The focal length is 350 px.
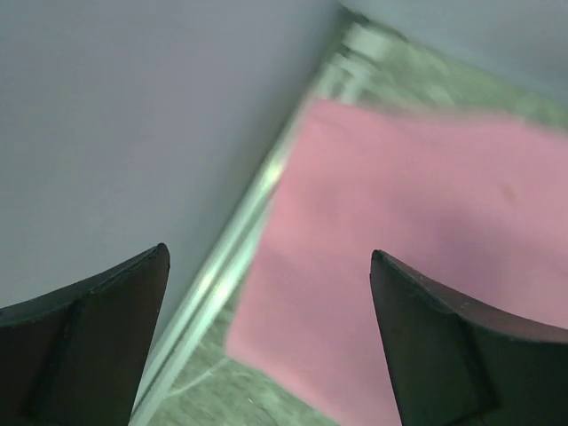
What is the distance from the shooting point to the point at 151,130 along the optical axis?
20.6 cm

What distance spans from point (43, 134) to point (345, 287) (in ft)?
0.670

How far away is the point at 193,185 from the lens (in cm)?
27.2

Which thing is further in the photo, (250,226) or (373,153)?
(250,226)

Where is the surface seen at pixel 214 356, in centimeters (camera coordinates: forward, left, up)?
(30.6, 6.0, -12.5)

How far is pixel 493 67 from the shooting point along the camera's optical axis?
0.250m

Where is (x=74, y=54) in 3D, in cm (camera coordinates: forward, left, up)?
(14.7, 9.0, 6.9)

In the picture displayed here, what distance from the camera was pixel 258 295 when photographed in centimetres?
28.1

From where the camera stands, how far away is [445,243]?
23.2 cm

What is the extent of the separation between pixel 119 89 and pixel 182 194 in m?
0.105

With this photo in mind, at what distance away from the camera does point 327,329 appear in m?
0.254

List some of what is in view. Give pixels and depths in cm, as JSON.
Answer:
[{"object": "aluminium rail", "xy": [226, 253], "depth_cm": 33.7}, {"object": "pink t-shirt", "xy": [417, 223], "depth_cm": 24.1}]

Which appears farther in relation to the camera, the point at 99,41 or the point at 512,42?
the point at 512,42

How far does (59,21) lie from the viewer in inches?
5.38

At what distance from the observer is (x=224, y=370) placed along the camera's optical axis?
30.2 cm

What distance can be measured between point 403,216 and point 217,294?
0.593 ft

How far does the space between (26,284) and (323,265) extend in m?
0.189
